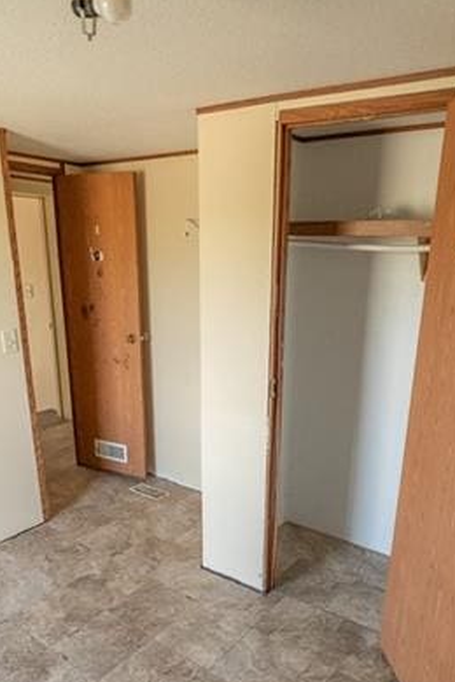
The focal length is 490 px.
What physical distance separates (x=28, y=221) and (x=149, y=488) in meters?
2.75

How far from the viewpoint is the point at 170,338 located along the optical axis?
11.1ft

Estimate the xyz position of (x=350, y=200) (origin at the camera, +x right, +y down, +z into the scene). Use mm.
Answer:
(619, -651, 2563)

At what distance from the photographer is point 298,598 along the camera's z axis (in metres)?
2.18

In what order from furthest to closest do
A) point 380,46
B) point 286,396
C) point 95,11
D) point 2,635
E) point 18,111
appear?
1. point 286,396
2. point 18,111
3. point 2,635
4. point 380,46
5. point 95,11

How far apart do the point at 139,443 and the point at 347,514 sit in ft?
5.19

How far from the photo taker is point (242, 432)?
2.22 m

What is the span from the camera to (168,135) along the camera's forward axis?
109 inches

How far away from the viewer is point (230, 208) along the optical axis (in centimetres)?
215

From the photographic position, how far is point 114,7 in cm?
108

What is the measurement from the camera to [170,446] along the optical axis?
349cm

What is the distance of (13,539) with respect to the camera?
8.88 ft

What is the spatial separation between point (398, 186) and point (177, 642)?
231 cm

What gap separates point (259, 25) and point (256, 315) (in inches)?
39.1

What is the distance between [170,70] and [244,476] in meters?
1.59

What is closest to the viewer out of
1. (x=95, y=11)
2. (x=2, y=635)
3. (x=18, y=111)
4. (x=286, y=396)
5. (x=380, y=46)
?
(x=95, y=11)

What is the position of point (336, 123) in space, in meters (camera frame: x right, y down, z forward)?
(0.40, -0.75, 1.93)

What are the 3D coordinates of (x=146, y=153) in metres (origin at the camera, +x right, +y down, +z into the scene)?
(-0.49, -1.09, 3.28)

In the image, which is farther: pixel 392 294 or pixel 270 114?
pixel 392 294

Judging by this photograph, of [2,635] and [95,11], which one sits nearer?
[95,11]

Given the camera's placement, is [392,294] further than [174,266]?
No

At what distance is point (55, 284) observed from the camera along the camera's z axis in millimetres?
4634

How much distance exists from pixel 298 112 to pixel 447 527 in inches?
61.7
